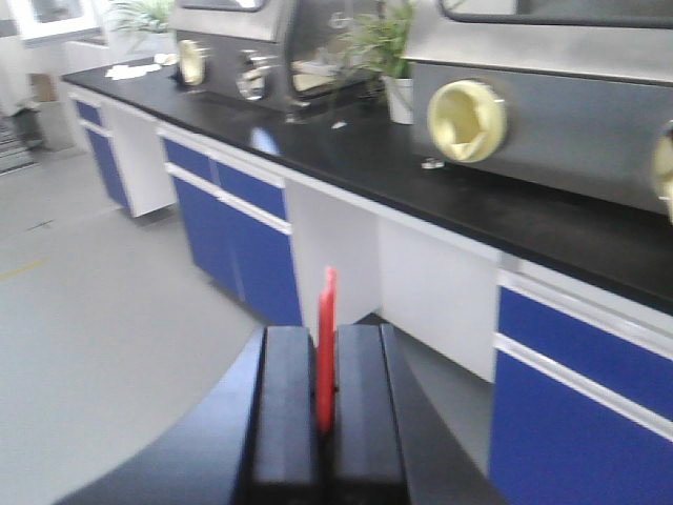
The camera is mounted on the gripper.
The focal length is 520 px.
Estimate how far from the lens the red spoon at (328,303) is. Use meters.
0.112 meters
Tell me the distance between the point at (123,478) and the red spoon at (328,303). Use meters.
0.053 meters
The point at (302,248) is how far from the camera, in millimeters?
1450 millimeters
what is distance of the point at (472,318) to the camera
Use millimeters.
1496 millimeters
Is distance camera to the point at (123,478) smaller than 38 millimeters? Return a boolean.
False
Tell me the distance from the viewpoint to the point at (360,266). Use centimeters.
163.2 centimeters
